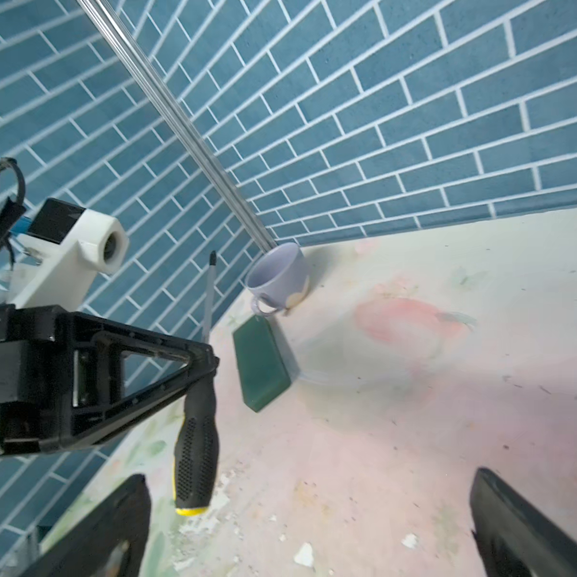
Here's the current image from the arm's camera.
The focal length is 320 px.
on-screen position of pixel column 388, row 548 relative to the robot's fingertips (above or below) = Below.
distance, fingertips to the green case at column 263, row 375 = 39.5cm.
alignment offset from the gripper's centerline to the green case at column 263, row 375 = 5.7cm left, 22.5cm down.
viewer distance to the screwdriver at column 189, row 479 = 16.8cm.
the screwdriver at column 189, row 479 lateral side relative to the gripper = Left.
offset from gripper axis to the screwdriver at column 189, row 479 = 5.8cm left, 6.6cm down.
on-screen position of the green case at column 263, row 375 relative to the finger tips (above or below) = Above.
